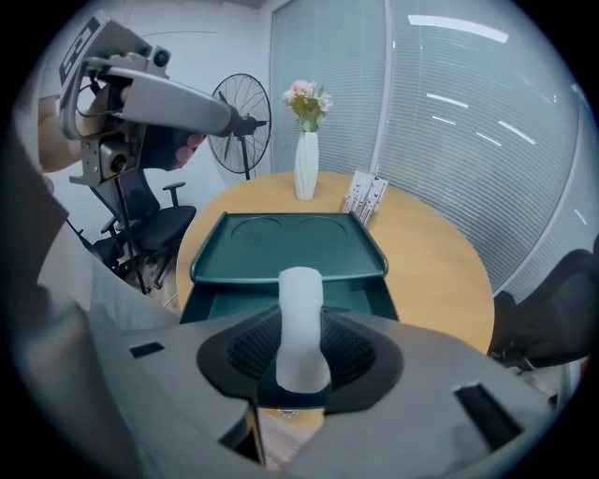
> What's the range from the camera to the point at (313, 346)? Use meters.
0.099 meters
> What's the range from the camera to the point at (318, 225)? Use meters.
0.244 meters
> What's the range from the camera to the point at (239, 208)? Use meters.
0.431 meters
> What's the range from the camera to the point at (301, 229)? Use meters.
0.235 meters
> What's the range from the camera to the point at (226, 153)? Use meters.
1.156 meters
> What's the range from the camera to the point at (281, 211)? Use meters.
0.421 meters
